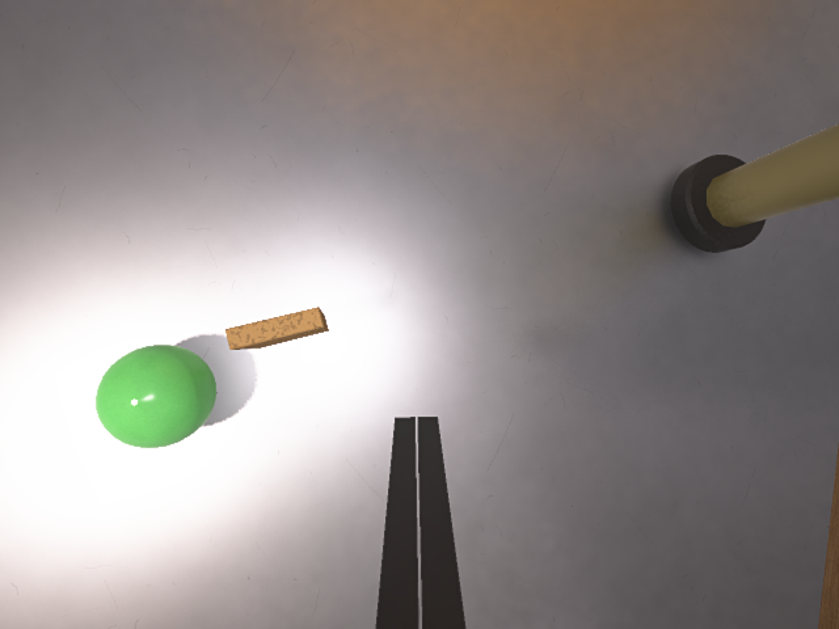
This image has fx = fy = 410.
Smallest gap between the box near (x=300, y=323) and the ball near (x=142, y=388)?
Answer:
Roughly 30 mm.
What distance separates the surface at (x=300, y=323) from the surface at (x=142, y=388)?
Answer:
Roughly 100 mm.
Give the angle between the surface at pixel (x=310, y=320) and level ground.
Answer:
Roughly 1 deg.
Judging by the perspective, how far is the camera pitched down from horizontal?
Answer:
Roughly 79 deg.
